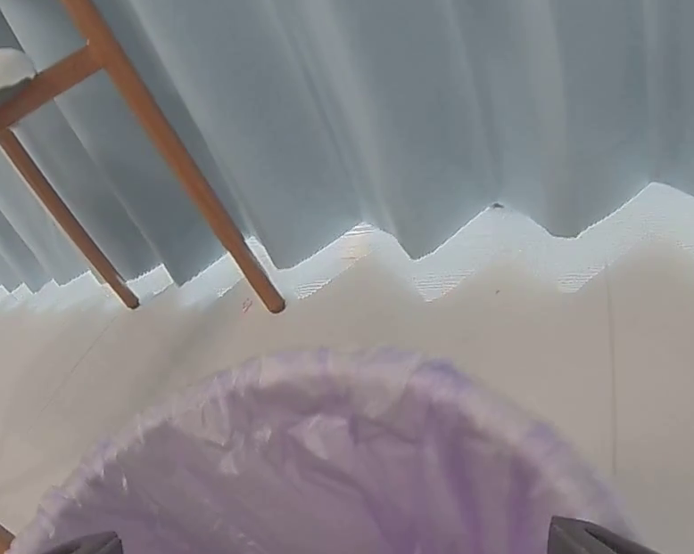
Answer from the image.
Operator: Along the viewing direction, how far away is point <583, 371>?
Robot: It's 38.8 cm away.
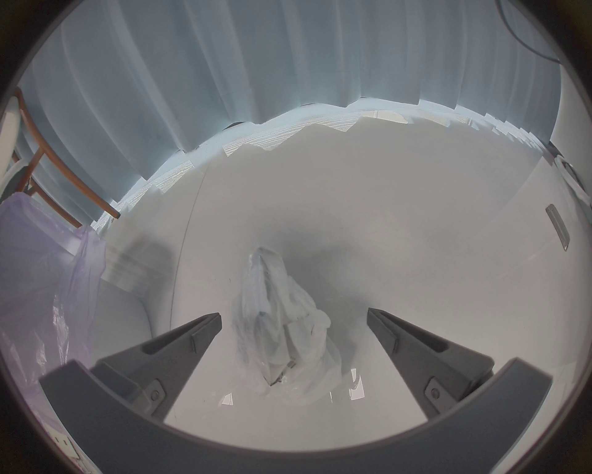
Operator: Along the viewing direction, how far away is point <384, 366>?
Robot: It's 10.1 cm away.
